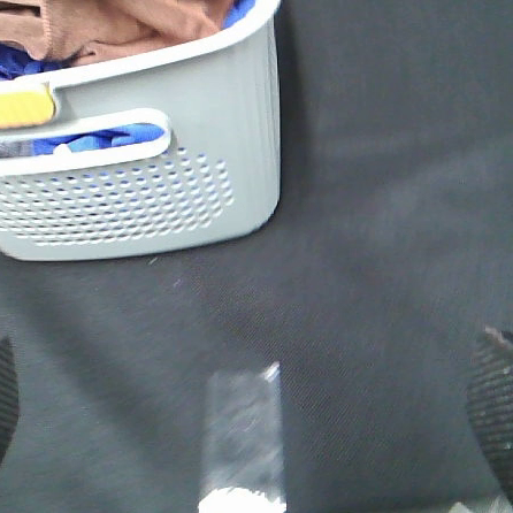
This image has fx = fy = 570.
Query: Which horizontal and vertical shift centers the end effector on the towel near (109, 7)? Tell me briefly.
Result: Adjust 9.7 cm to the left and 7.2 cm up.
Query: How far ahead, along the approach direction, is the blue cloth near (98, 139) from the gripper fingers? Tell me briefly.
Result: 30.7 cm in the pointing direction.
Query: Relative to where the hand is now, is the blue cloth near (98, 139) left or right? Tell me briefly.
Result: Left.
